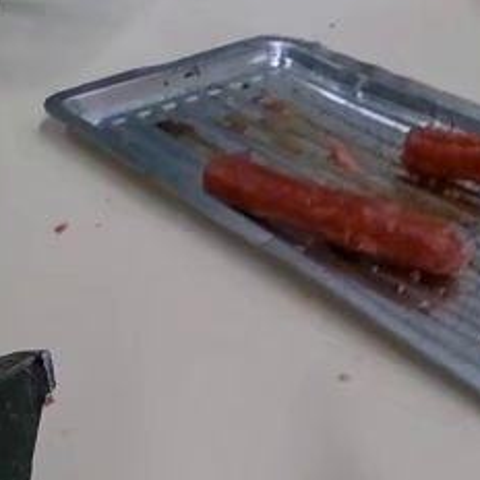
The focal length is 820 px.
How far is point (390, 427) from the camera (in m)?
0.22
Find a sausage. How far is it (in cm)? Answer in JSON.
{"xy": [381, 228], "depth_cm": 25.8}
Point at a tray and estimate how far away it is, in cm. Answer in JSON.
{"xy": [272, 98], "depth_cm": 37.1}
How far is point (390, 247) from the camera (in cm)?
25.8
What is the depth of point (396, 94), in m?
0.37
